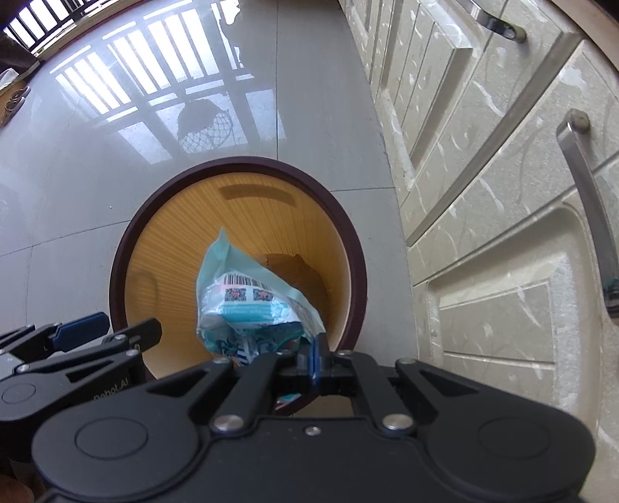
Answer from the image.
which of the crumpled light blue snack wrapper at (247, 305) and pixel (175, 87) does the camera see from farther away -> That's pixel (175, 87).
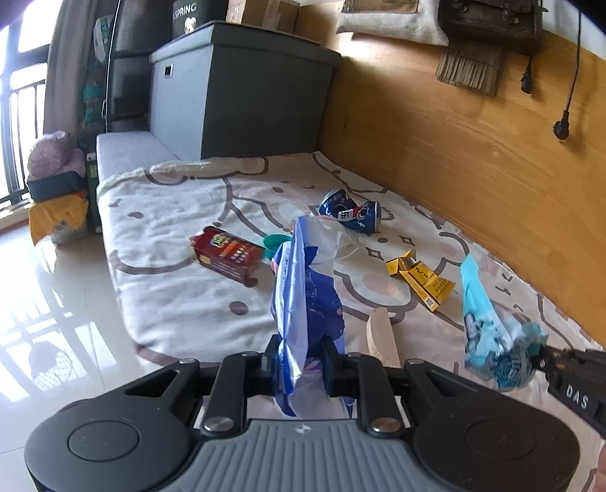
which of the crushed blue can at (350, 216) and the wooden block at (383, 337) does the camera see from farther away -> That's the crushed blue can.
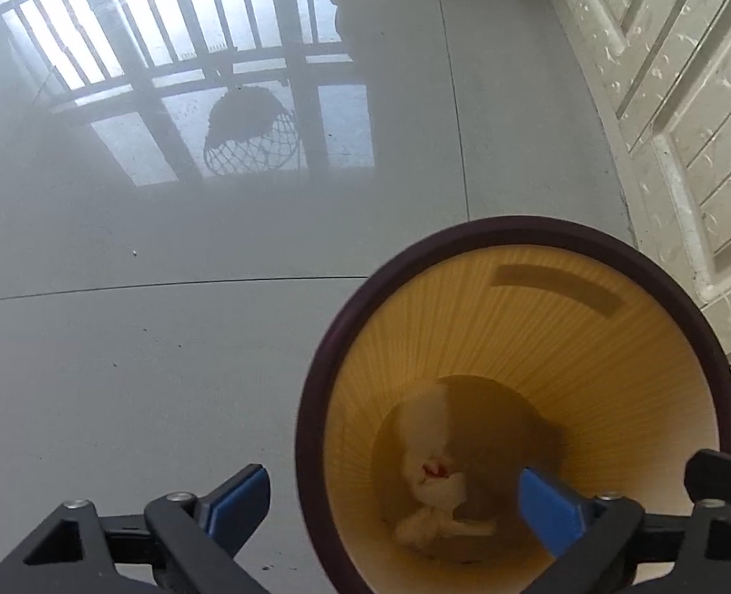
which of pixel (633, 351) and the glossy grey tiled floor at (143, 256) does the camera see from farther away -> That's the glossy grey tiled floor at (143, 256).
